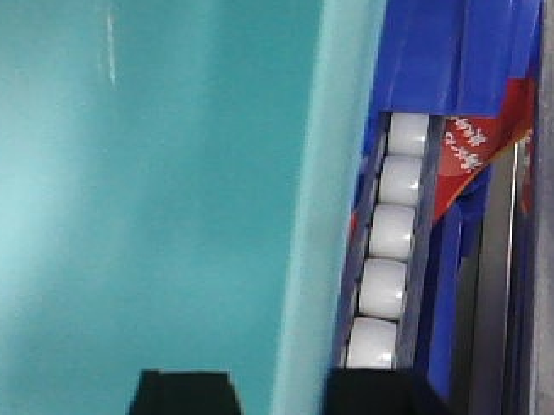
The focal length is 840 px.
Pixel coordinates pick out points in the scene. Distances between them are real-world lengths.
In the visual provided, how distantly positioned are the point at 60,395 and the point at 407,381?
0.13m

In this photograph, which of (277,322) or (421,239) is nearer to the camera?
(277,322)

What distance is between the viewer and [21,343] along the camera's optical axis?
217 millimetres

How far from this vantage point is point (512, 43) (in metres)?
0.46

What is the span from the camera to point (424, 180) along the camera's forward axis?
1.709 feet

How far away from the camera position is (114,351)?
21.8 centimetres

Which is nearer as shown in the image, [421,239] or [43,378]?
[43,378]

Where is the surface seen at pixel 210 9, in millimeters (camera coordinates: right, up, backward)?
(-18, 55, -233)

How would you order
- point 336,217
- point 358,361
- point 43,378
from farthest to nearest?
1. point 358,361
2. point 43,378
3. point 336,217

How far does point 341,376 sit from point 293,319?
0.01 m

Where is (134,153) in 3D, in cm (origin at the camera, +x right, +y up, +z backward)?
(-3.8, 1.5, -22.5)

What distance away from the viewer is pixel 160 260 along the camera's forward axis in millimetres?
220

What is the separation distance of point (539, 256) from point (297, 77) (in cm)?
22.8

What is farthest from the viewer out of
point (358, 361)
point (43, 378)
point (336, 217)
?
point (358, 361)

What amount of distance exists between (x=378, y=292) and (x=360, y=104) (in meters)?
0.36

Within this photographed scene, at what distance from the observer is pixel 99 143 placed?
225mm

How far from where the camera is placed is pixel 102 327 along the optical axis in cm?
21.7

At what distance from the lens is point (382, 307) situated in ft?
1.53

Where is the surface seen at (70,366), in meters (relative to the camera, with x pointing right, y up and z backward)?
(-0.053, -0.041, -0.217)

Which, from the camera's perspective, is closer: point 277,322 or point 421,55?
point 277,322

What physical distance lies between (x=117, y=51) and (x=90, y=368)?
0.278 ft

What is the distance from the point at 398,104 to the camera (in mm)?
515
